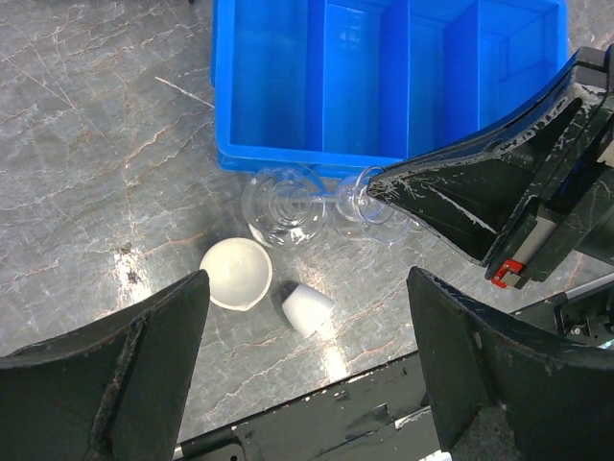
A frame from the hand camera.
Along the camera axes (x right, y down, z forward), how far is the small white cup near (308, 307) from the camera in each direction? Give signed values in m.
(-0.004, 0.069, 0.344)

